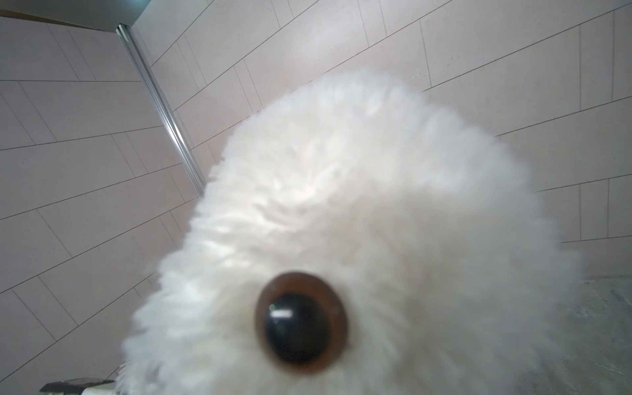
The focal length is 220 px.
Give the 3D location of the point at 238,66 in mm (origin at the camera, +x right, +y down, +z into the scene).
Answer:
(-179, -373, 603)

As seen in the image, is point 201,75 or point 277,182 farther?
point 201,75

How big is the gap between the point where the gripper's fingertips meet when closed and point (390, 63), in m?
0.549

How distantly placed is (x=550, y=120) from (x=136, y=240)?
0.990 m

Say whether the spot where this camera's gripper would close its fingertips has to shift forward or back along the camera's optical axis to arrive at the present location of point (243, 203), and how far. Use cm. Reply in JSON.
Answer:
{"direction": "back", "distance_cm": 2.3}

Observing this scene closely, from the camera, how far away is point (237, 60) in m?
0.598

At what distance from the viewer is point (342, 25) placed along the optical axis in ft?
1.574

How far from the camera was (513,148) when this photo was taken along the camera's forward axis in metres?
0.454

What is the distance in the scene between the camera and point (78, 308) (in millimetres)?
504

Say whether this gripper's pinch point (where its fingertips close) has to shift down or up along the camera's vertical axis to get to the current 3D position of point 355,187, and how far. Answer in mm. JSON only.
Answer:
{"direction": "up", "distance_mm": 57}

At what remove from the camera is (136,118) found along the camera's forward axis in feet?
2.270

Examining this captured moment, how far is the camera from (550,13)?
37.0 centimetres

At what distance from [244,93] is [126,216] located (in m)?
0.461

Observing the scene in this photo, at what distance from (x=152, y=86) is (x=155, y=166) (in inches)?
9.87

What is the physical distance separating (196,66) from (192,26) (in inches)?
3.44

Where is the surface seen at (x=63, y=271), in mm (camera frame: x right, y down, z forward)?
(-542, 121, 497)

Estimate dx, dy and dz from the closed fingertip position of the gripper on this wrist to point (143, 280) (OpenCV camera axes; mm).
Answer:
(-449, 125, 526)

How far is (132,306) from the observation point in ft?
1.929

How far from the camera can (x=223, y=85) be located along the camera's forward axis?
642 mm

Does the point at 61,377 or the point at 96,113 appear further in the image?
the point at 96,113

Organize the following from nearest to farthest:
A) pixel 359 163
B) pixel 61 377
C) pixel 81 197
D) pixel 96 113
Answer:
pixel 359 163
pixel 61 377
pixel 81 197
pixel 96 113

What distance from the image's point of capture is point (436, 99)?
470 mm

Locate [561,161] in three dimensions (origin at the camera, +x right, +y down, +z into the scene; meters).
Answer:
(0.501, -0.095, 0.433)

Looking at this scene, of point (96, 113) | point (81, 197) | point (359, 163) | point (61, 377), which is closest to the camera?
point (359, 163)

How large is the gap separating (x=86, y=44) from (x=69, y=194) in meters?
0.416

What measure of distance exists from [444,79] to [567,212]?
362 mm
